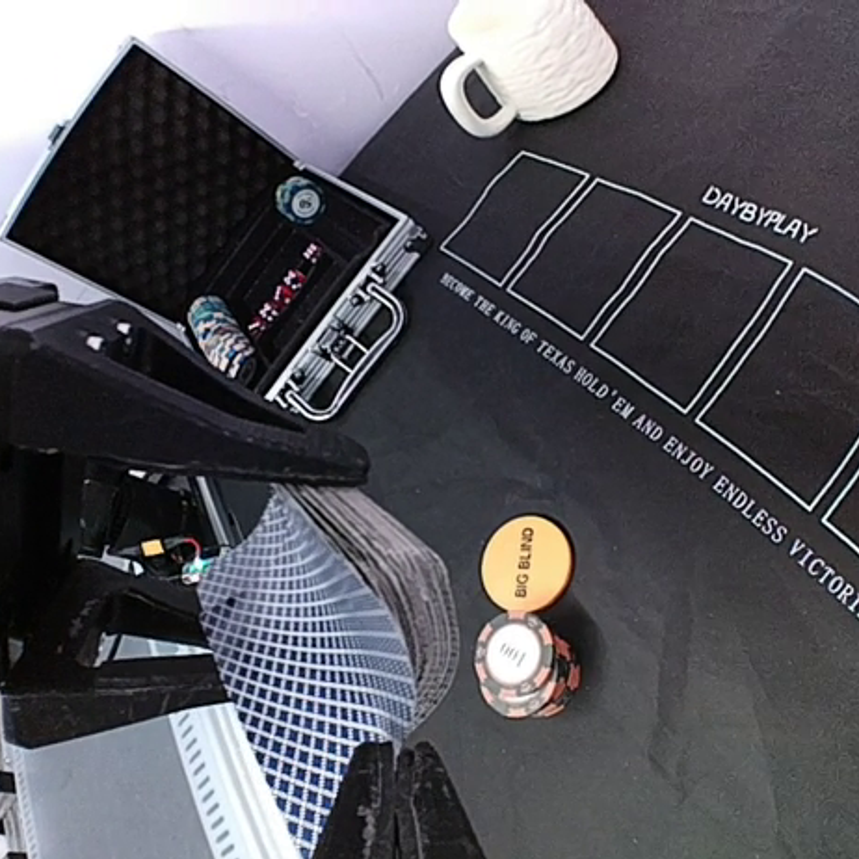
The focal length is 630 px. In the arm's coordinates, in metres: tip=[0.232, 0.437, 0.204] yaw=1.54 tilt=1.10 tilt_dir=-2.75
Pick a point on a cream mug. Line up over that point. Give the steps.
Cream mug: at (543, 54)
Spot straight below the gripper: (690, 737)
Gap right in the picture ~ 0.032 m (as if seen from straight overhead; perspective puts the point's pixel left of the landing spot)
Gap up in the picture ~ 0.395 m
Picture right, in the arm's axes = (cos(yaw), sin(yaw)) = (cos(1.54), sin(1.54)) = (0.031, 1.000)
Picture up, in the arm's axes = (-sin(yaw), cos(yaw)) = (-1.000, 0.031)
Move = gap right * picture right + gap up * picture up = 0.032 * (0.031, 1.000) + 0.395 * (-1.000, 0.031) = (-0.394, 0.044) m
Target = tip + move = (0.232, 0.437) + (-0.394, 0.044) = (-0.162, 0.481) m
Distance to move = sqrt((-0.394)**2 + 0.044**2) = 0.396 m
Lined up to begin with (within 0.02 m)? 0.396 >= 0.02, so no
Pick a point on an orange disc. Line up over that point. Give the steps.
Orange disc: at (527, 566)
Spot straight below the gripper: (690, 737)
Gap right in the picture ~ -0.067 m
Gap up in the picture ~ 0.093 m
Picture right, in the arm's axes = (cos(yaw), sin(yaw)) = (cos(1.54), sin(1.54)) = (0.031, 1.000)
Picture up, in the arm's axes = (-sin(yaw), cos(yaw)) = (-1.000, 0.031)
Move = gap right * picture right + gap up * picture up = -0.067 * (0.031, 1.000) + 0.093 * (-1.000, 0.031) = (-0.095, -0.064) m
Target = tip + move = (0.232, 0.437) + (-0.095, -0.064) = (0.137, 0.373) m
Distance to move = sqrt((-0.095)**2 + (-0.064)**2) = 0.115 m
Lined up to begin with (within 0.02 m)? 0.115 >= 0.02, so no
